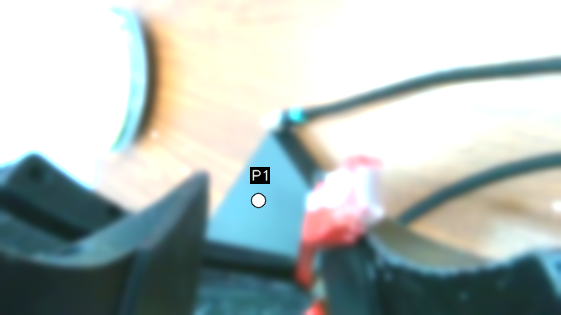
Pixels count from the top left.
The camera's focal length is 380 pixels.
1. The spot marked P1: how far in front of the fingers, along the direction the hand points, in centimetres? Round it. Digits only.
7
